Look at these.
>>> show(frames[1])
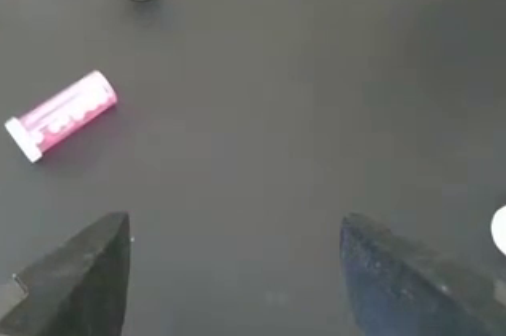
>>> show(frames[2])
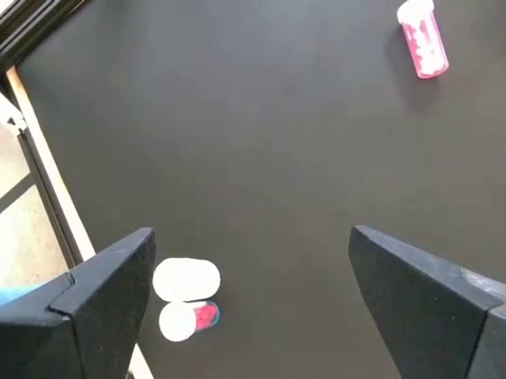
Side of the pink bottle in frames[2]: right.
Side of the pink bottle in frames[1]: left.
